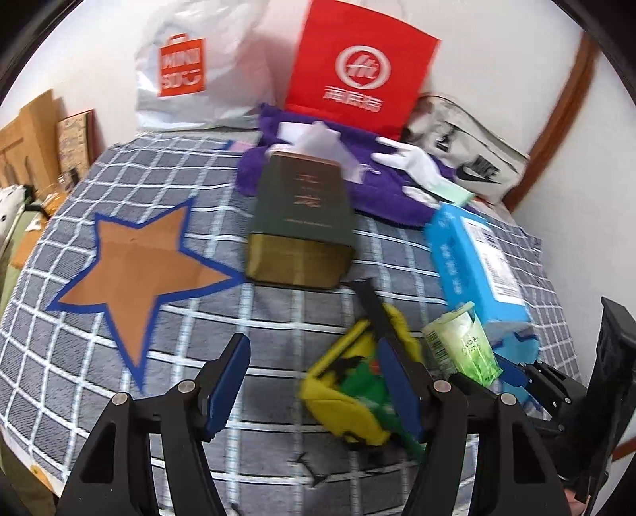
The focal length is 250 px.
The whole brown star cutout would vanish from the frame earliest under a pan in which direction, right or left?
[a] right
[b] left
a
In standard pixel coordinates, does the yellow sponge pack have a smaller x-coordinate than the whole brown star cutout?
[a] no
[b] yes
a
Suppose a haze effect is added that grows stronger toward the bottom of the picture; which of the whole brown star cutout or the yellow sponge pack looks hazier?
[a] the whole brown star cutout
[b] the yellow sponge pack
b
